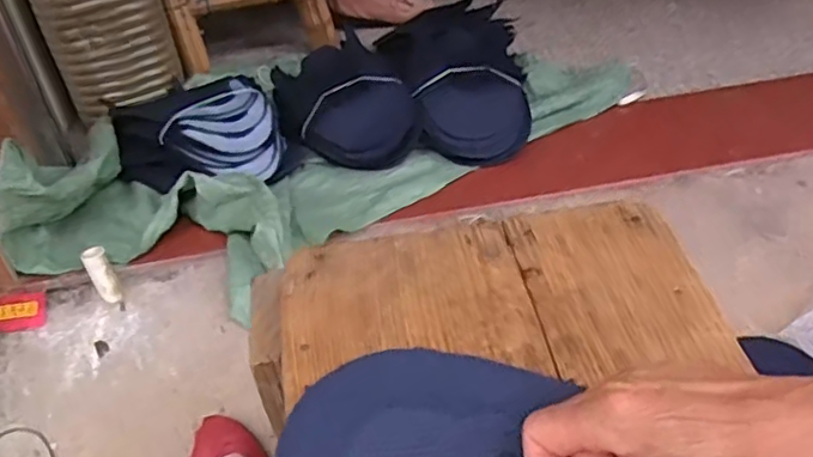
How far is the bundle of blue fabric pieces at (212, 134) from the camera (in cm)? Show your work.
Endpoints: (119, 150), (279, 125)
True span: about 25.7 cm
Span in the image = sqrt((279 - 119)^2 + (150 - 125)^2) = 162 px
Focal length: about 710 px
Distance = focal length * true span / span in the image = 710 * 25.7 / 162 = 112.6 cm
